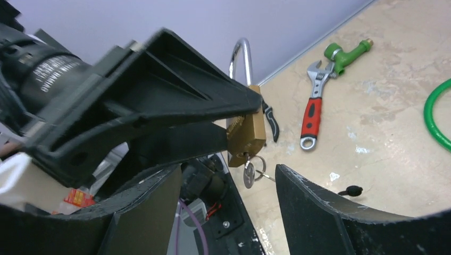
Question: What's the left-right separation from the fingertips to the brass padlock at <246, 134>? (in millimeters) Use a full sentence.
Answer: The side offset from the fingertips to the brass padlock at <246, 134> works out to 14 mm to the right.

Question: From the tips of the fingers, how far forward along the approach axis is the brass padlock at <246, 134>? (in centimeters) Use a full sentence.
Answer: Depth-wise, along the approach, the brass padlock at <246, 134> lies in front of the fingers by 2.6 cm.

